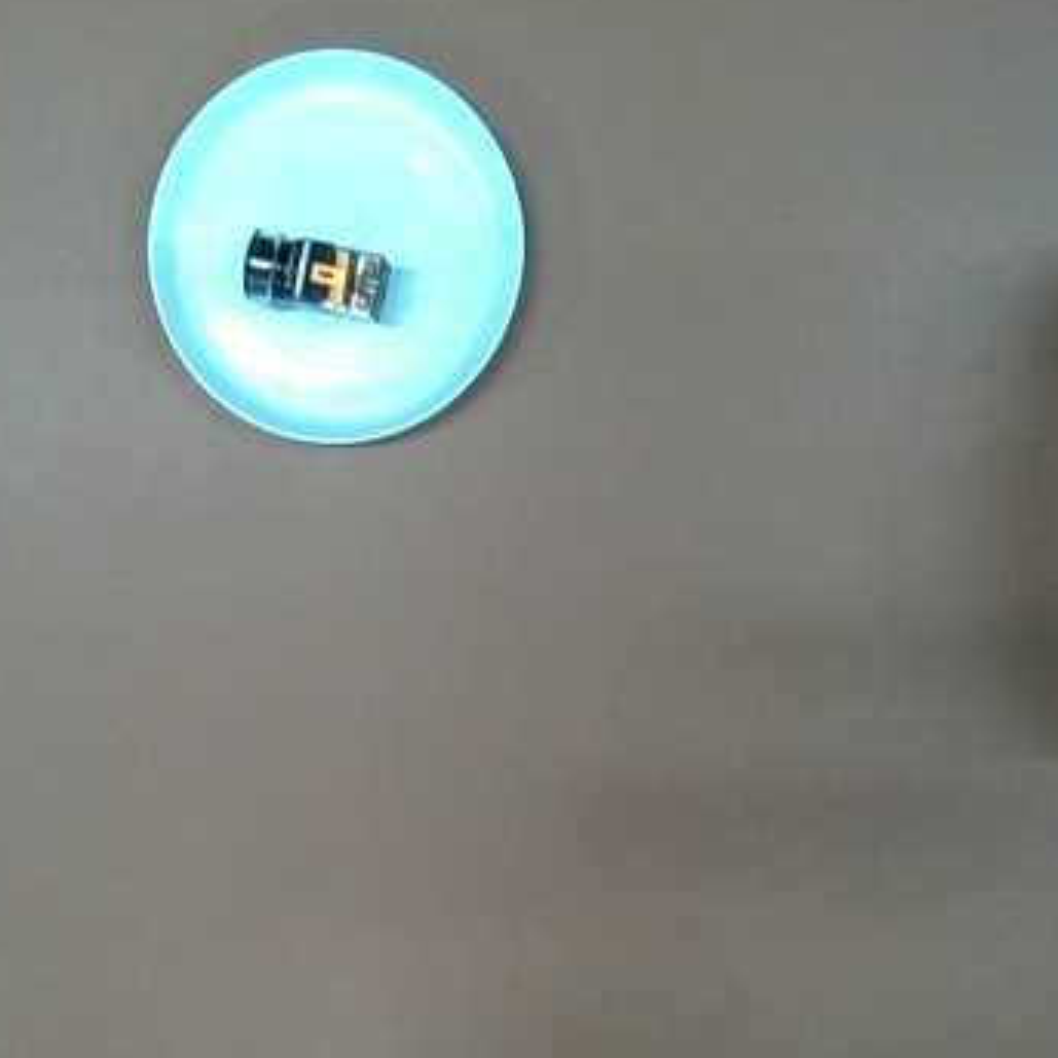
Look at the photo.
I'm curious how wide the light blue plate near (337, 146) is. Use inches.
Around 7.3 inches
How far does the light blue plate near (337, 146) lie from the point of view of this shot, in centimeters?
Around 58.8 centimeters
